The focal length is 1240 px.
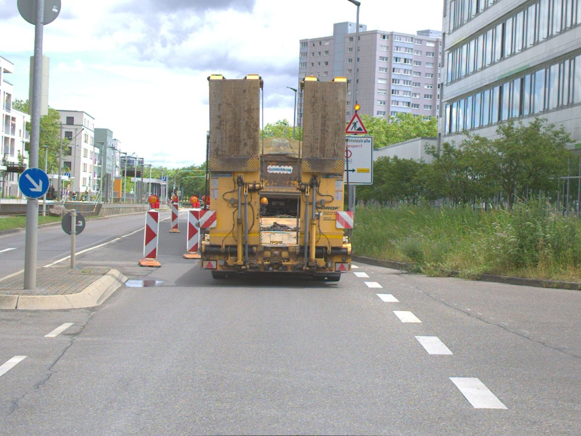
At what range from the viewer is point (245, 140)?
20053 millimetres

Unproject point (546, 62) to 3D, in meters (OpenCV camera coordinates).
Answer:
(11.87, -7.14, 57.71)

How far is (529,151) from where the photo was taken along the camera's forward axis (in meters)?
33.2

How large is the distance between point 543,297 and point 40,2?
29.5ft

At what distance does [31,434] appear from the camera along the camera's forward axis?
7.80m

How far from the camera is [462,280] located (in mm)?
23682

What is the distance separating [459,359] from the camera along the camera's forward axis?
11.9 metres

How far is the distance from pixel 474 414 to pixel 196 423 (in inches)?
79.4

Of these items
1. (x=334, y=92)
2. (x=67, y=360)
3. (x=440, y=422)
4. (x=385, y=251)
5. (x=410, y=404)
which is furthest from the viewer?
(x=385, y=251)

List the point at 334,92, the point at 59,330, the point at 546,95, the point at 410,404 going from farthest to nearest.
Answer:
the point at 546,95 → the point at 334,92 → the point at 59,330 → the point at 410,404

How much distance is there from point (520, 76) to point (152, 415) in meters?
55.6

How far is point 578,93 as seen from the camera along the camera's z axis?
172 feet

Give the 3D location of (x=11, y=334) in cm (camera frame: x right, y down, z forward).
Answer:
(-302, 125, 1345)

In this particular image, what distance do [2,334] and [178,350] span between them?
2300mm

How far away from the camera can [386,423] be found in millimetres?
8500

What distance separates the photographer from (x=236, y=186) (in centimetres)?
2027

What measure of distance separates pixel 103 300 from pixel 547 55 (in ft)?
146

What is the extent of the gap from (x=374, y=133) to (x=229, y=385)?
106 ft

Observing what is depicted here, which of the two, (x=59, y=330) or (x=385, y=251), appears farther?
(x=385, y=251)

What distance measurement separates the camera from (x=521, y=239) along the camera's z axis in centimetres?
2392

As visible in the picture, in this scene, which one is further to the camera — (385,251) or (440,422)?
(385,251)

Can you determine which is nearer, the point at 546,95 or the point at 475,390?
the point at 475,390

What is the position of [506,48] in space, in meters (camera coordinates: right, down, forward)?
(11.58, -9.02, 66.80)
